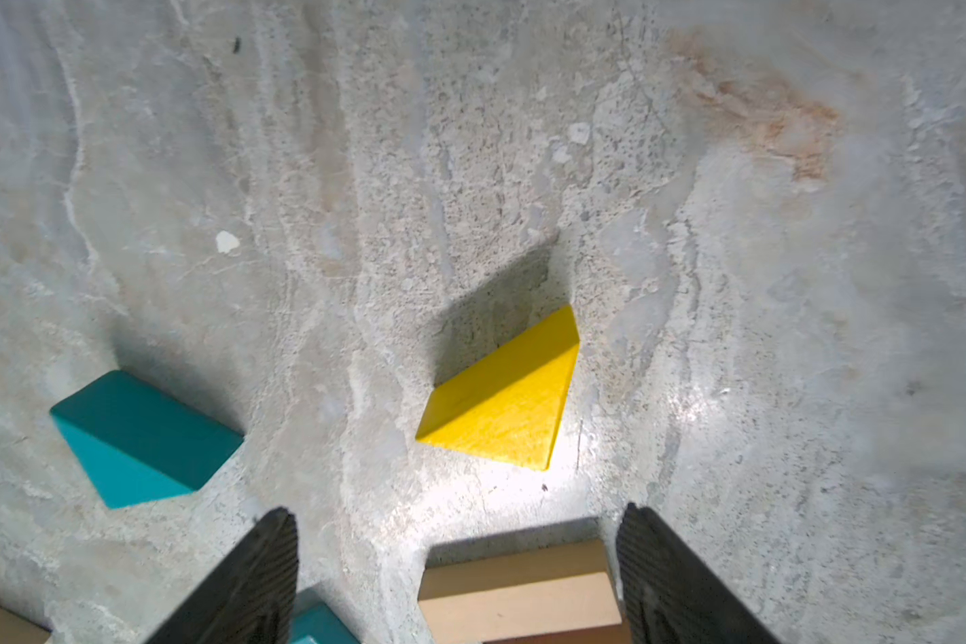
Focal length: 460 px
Of the tan bar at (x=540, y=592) or the teal wedge-shaped block at (x=151, y=447), which would a left-moving sweep hit last?
[1] the tan bar
[2] the teal wedge-shaped block
=> [2]
Is this statement true or false: the teal wedge-shaped block at (x=151, y=447) is not to the left of the tan bar?
[1] true
[2] false
=> [2]
